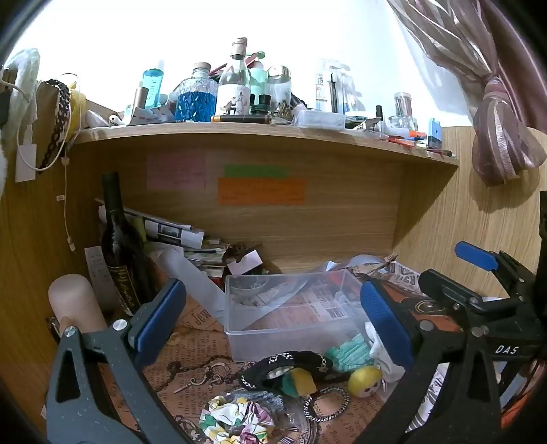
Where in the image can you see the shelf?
(260, 131)

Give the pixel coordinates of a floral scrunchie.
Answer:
(239, 421)

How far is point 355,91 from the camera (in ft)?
1.591

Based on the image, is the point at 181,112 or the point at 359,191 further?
the point at 359,191

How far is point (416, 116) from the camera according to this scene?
1.462 feet

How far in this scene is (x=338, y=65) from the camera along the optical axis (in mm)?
402

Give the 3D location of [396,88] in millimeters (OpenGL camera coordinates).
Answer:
(395, 430, -491)

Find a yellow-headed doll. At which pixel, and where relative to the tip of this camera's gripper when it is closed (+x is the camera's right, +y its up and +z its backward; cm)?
(364, 377), offset (11.6, -16.6, -6.6)

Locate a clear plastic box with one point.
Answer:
(280,336)

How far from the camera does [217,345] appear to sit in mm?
309

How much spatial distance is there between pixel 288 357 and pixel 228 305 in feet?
0.455

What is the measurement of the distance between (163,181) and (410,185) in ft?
2.184

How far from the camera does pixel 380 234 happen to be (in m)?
0.594

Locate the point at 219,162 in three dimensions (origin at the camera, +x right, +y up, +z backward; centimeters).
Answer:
(-12.4, 13.5, -46.0)

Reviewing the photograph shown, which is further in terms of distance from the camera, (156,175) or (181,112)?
(156,175)

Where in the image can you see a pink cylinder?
(74, 301)

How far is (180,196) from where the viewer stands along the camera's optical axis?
0.461m

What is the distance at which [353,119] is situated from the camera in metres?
0.290

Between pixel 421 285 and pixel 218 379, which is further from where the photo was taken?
pixel 218 379

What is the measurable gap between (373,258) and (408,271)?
0.121m

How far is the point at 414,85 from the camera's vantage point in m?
0.445

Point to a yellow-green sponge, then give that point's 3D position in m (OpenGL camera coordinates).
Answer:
(299,380), at (0.030, -0.186, -0.194)

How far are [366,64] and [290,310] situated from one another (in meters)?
0.715
